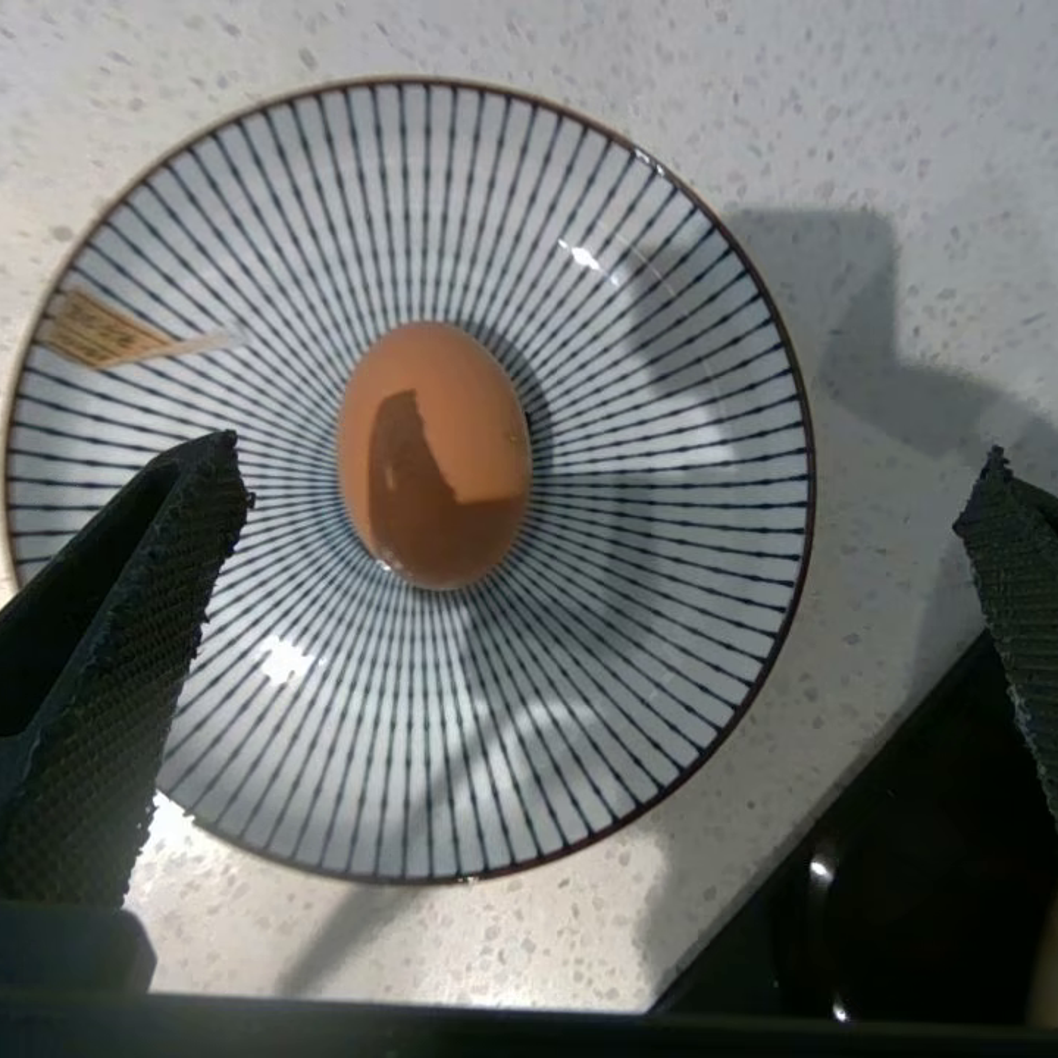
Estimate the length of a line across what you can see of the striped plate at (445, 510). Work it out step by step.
Real size ~ 18.2 cm
Edge pixels: (181, 144), (657, 804)
Size in pixels = sqrt((657 - 181)**2 + (804 - 144)**2) = 814 px
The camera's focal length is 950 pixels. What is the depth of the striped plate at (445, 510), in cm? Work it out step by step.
Distance from the camera = focal length * real size / size in pixels = 950 * 18.2 / 814 = 21.2 cm
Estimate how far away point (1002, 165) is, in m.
0.249
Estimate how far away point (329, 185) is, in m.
0.220
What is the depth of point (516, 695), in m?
0.236
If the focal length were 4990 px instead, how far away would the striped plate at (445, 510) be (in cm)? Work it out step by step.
Distance from the camera = focal length * real size / size in pixels = 4990 * 18.2 / 814 = 111.6 cm
